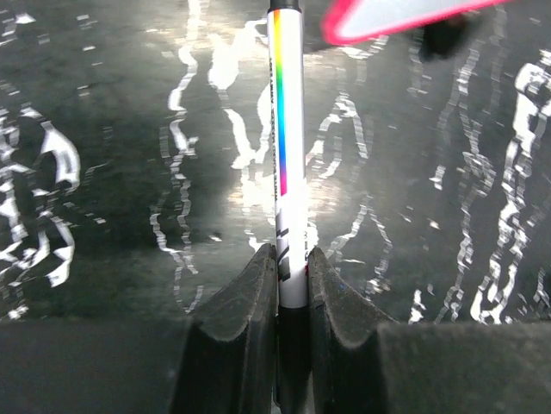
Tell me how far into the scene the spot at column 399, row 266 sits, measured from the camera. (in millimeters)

261 millimeters

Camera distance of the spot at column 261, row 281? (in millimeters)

105 millimeters

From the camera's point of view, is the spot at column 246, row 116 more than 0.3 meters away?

No

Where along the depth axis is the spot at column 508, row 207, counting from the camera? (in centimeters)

28.0 centimeters

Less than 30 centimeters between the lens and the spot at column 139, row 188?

Yes

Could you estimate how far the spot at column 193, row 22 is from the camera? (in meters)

0.182 meters

